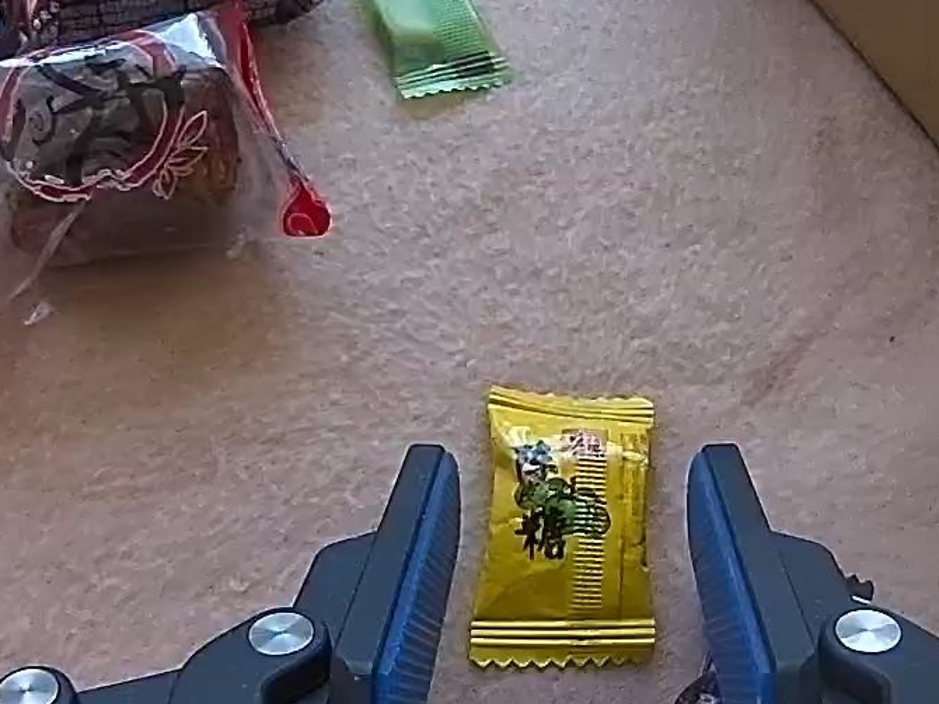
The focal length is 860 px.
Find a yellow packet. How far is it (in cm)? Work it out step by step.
Pixel: (562, 591)
Edge pixels: (489, 525), (645, 525)
Apparent size = 645 − 489 = 156 px
Real size ≈ 2.4 cm
Depth = focal length × real size ÷ apparent size = 860 × 2.4 ÷ 156 = 13.2 cm
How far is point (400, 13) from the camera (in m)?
0.182
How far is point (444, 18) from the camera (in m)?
0.184
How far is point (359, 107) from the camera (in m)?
0.171
